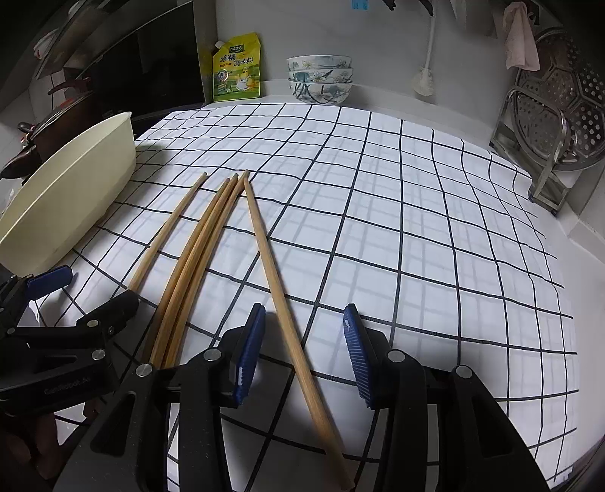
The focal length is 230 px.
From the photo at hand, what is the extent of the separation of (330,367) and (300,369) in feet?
0.052

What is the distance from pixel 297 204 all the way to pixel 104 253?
185 mm

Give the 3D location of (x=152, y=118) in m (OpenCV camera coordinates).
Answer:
(-0.416, -0.385, 0.452)

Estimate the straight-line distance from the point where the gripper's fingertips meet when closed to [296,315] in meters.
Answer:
0.007

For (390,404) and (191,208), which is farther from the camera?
(191,208)

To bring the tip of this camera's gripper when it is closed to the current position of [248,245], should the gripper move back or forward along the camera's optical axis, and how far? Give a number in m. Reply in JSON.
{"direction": "forward", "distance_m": 0.032}

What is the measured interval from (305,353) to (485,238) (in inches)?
7.43

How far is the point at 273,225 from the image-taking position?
0.567 ft

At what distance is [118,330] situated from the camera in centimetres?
9.9

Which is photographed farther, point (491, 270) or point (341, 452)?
point (491, 270)

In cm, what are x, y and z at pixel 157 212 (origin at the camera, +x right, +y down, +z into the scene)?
(-13.9, -4.3, 18.6)

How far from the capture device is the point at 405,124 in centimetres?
26.9

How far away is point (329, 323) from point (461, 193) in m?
0.212

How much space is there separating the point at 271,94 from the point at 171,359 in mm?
552

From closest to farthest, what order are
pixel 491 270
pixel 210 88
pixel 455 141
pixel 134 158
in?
pixel 491 270
pixel 134 158
pixel 455 141
pixel 210 88

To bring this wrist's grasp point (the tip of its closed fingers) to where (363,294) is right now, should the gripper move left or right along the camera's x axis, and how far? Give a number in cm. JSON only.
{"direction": "right", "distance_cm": 3.5}

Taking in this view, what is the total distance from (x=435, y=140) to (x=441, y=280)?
0.763ft

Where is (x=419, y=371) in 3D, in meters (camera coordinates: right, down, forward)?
(0.040, 0.039, 0.065)

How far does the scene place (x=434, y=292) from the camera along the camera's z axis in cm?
13.7

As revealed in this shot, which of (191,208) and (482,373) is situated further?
(191,208)

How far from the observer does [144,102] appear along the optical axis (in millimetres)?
438

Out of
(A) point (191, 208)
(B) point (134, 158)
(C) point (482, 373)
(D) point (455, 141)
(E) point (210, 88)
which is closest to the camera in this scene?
(C) point (482, 373)

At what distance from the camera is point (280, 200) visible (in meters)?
0.192

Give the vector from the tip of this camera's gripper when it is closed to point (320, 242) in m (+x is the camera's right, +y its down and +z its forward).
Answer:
(0.010, -0.048, 0.034)

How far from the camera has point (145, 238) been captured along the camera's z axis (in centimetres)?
16.5

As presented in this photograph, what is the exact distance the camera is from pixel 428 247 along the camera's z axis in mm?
161

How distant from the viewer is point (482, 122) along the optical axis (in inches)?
13.04
